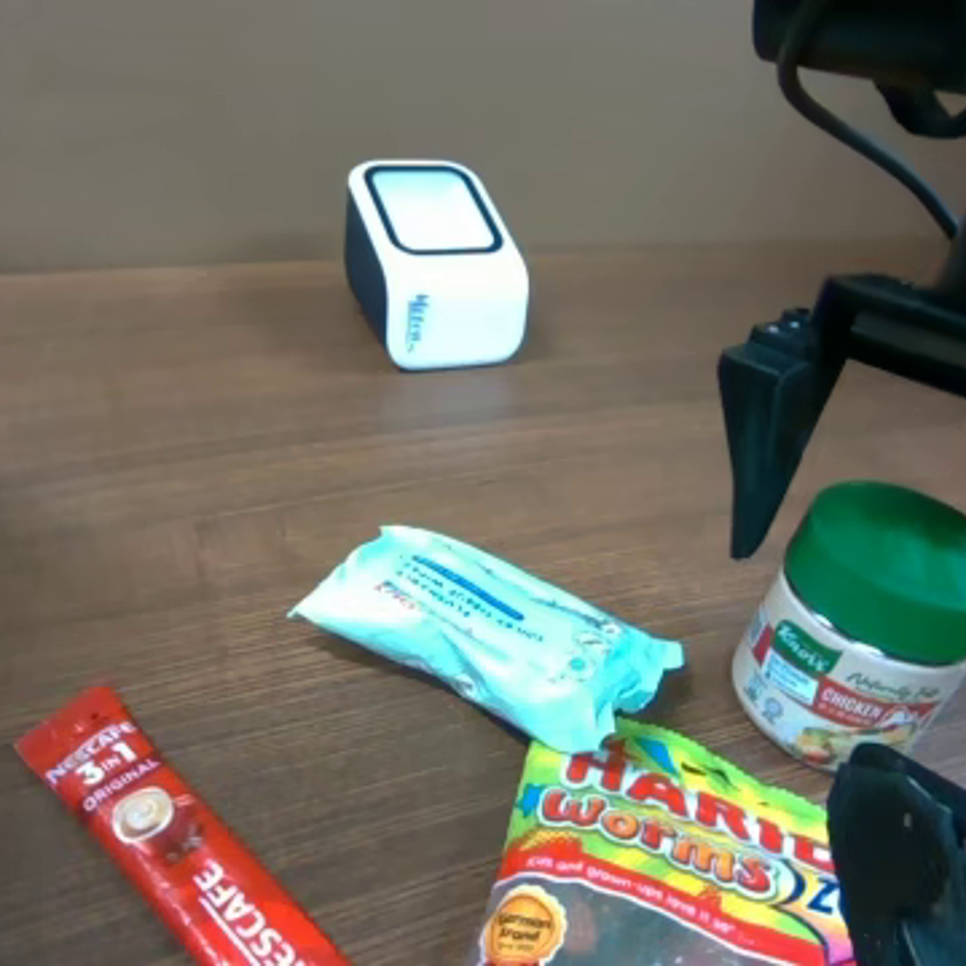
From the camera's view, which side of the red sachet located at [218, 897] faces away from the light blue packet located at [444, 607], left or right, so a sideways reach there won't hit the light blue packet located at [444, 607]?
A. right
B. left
B. left
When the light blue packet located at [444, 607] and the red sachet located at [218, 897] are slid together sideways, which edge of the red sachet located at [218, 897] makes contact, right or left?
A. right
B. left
A. right
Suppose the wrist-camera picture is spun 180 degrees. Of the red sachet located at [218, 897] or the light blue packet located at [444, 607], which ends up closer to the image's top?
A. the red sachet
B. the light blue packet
A. the red sachet
